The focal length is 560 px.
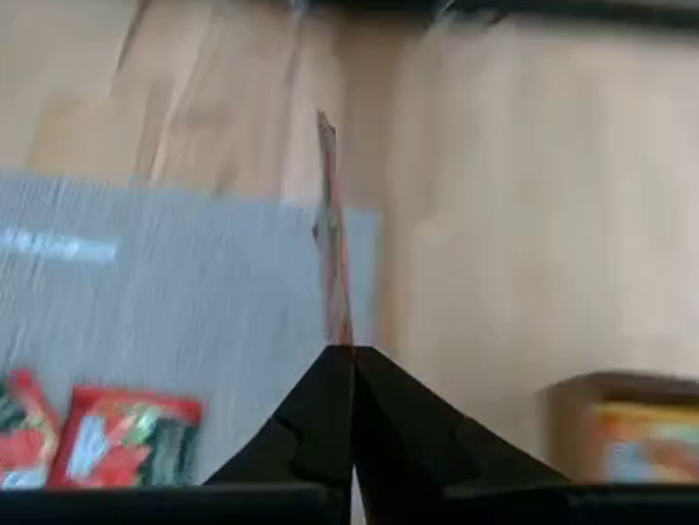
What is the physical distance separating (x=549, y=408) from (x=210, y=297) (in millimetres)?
207

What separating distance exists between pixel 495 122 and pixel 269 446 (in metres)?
0.38

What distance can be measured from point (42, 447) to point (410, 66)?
0.35 m

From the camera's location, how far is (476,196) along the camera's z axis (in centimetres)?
38.0

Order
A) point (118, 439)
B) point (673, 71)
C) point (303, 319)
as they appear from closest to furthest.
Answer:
point (118, 439)
point (303, 319)
point (673, 71)

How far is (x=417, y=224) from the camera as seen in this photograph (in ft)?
1.21

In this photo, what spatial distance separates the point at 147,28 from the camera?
408mm

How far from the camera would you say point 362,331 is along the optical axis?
0.34 metres

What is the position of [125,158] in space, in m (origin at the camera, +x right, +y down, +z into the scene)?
(-0.152, -0.070, 0.367)

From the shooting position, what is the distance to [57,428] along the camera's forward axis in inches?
11.70

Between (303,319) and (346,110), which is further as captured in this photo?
(346,110)

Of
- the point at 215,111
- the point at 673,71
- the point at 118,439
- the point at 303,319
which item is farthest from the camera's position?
the point at 673,71

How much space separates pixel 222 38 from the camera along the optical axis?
41.1cm

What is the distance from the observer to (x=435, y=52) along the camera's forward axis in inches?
16.65

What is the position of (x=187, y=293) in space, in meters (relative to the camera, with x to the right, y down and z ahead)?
(-0.100, 0.019, 0.336)

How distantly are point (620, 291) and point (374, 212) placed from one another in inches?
6.35

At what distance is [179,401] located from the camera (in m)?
0.31

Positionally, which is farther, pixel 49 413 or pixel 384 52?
pixel 384 52

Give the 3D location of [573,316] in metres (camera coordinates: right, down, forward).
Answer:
(0.137, 0.033, 0.355)

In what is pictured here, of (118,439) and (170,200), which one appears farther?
(170,200)

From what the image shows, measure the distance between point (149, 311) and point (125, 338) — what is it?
22mm

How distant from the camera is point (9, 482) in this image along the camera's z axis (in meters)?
0.28

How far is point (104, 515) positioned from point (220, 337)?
303 mm
